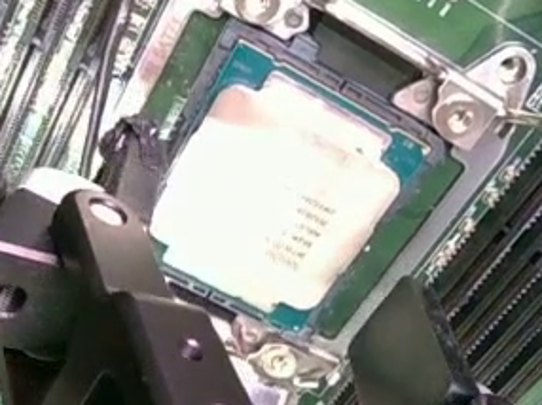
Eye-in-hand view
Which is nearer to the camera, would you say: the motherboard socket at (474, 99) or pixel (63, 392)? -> Pixel (63, 392), I think.
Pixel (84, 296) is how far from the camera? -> I'd say 10.0 cm.
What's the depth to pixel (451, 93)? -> 15.7 cm, roughly.
